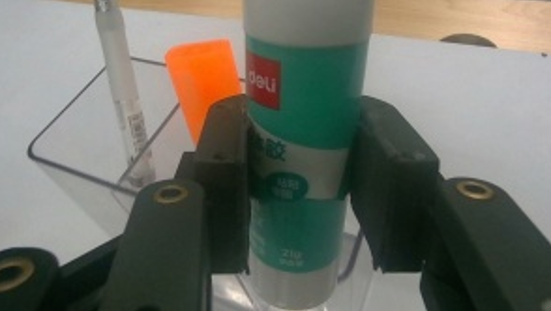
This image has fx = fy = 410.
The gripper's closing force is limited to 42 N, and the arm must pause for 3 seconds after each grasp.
Operator: Of the white pen at x=117, y=77 and the spot at x=270, y=141, which lies nearer to the camera?
Robot: It's the spot at x=270, y=141.
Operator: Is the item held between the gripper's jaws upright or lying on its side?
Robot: Upright
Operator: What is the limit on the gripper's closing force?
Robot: The gripper's closing force is limited to 42 N.
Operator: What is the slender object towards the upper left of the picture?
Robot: A white pen
Operator: What's the camera depth reading for the spot at x=278, y=21? I need it in cm.
Robot: Approximately 7.9 cm.
Operator: the depth at the green-and-white glue stick at x=308, y=77? I need it in cm.
Robot: Roughly 8.3 cm.
Operator: What depth would a depth sensor at the camera report for the spot at x=64, y=60? I need it in cm.
Robot: Roughly 36.9 cm.
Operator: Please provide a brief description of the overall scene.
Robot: A black gripper holds a green-and-white glue stick above or within a clear plastic container. A white pen and a bright orange object are also in the container, which rests on a pale surface. A strip of wood-coloured surface is visible along the top of the picture.
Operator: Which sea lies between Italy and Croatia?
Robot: The Adriatic Sea
